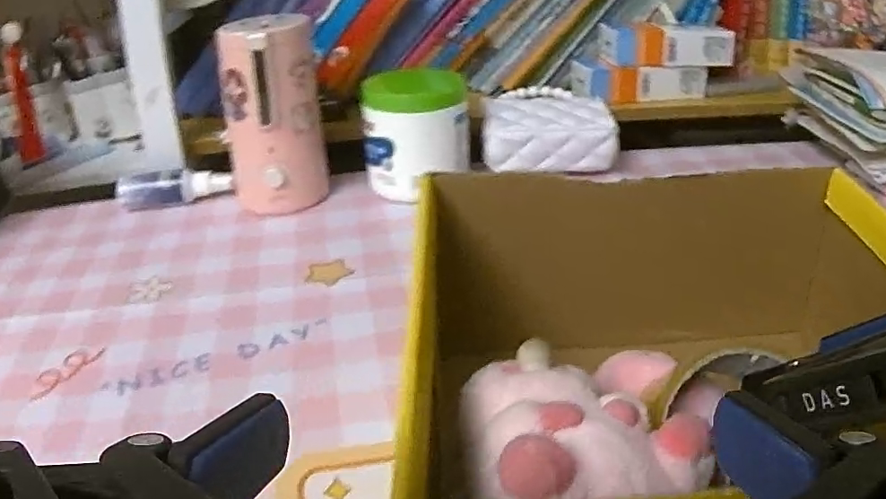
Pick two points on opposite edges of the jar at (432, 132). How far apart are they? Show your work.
Real size ~ 9.1 cm
Edges: (365, 139), (469, 129)
Size in pixels = sqrt((469 - 365)**2 + (139 - 129)**2) = 104 px
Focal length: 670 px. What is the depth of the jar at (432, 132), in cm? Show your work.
Distance = focal length * real size / size in pixels = 670 * 9.1 / 104 = 58.6 cm
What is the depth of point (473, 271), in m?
0.373
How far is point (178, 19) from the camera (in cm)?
62.0
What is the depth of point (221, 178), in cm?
60.1
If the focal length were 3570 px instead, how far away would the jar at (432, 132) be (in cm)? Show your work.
Distance = focal length * real size / size in pixels = 3570 * 9.1 / 104 = 312.4 cm
